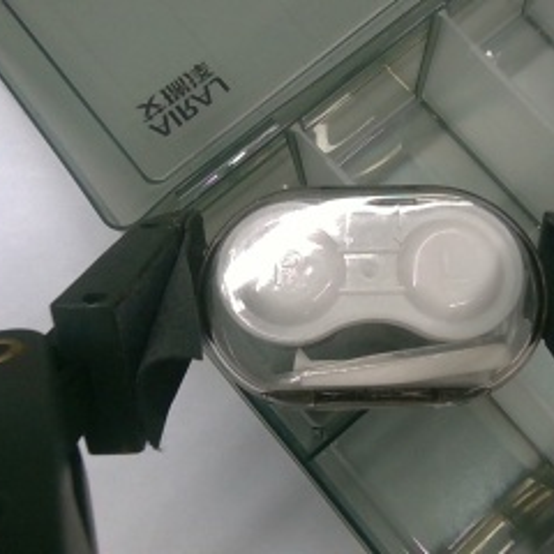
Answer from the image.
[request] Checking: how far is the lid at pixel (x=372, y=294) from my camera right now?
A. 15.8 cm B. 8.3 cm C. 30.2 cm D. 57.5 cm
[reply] B.
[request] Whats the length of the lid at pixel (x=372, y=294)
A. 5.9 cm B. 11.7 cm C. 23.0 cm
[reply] A.
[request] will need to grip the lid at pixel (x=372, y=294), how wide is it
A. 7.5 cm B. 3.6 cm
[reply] B.
